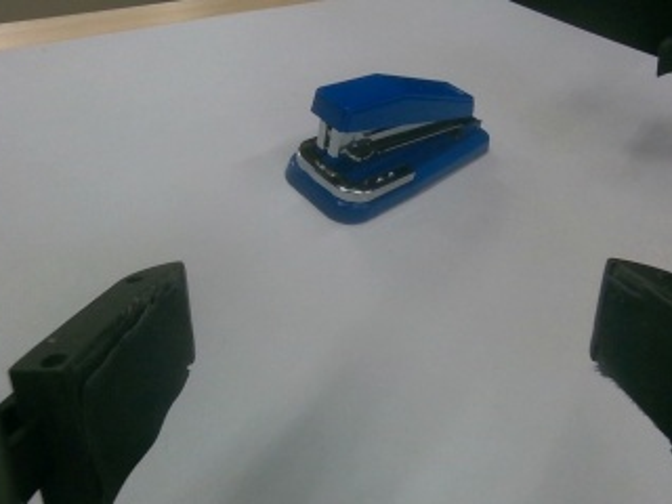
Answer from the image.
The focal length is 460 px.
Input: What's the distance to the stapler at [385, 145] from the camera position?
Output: about 23.6 centimetres
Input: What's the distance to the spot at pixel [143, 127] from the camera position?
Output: about 26.6 centimetres
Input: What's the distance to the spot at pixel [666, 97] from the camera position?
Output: about 40.6 centimetres
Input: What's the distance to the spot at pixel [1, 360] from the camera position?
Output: about 15.7 centimetres
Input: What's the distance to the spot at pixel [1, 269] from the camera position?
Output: about 18.4 centimetres
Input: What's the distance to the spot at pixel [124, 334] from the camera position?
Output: about 7.0 centimetres
